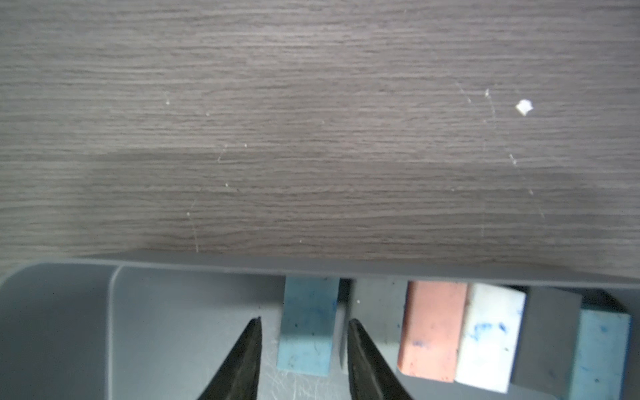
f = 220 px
lateral correction for the storage box @ x=173, y=329 = left
fingertip plane to the storage box @ x=173, y=329 (centimeters) = 1
camera-to-blue eraser @ x=306, y=332 distance (centimeters) = 10
